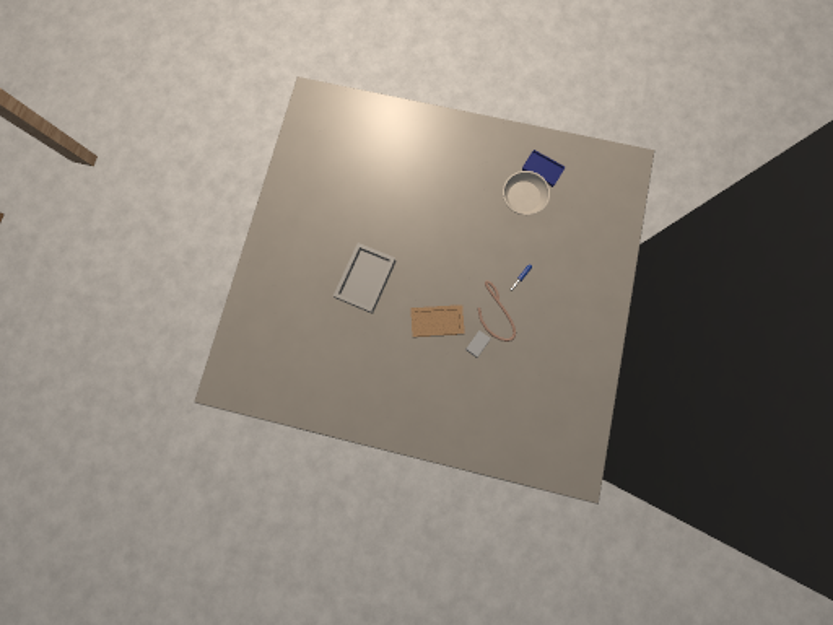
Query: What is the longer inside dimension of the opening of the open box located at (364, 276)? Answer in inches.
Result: 4
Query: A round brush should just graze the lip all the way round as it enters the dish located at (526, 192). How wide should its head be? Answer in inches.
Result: 4
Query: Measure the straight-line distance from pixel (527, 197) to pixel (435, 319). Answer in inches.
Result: 14
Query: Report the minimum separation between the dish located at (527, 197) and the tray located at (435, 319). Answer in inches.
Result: 9
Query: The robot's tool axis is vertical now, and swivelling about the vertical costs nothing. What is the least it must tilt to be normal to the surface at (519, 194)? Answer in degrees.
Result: 1
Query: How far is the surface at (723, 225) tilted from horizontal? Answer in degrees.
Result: 90
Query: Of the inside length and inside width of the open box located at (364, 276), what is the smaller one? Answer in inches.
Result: 3
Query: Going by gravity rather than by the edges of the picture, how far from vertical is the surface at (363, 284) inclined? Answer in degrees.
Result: 90
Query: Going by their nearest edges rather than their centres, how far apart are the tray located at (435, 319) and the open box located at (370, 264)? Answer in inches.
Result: 3
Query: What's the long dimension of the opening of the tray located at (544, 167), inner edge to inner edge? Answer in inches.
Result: 3
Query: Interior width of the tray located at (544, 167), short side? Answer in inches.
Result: 2
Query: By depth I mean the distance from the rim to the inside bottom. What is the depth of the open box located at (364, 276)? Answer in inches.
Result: 1
